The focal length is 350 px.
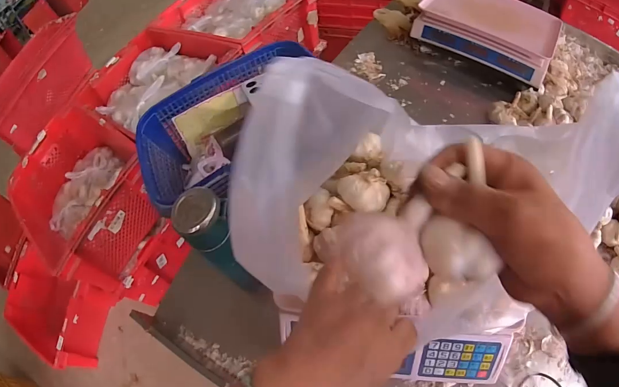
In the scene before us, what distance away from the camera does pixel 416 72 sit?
78.4 cm

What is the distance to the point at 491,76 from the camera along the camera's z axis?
2.453ft

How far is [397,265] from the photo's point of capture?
176 mm

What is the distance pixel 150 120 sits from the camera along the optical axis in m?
0.580

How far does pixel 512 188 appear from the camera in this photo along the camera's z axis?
0.564 feet

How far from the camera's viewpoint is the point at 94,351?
4.510 ft

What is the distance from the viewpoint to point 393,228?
0.184 metres

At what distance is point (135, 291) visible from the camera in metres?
1.067

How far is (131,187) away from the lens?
950 millimetres
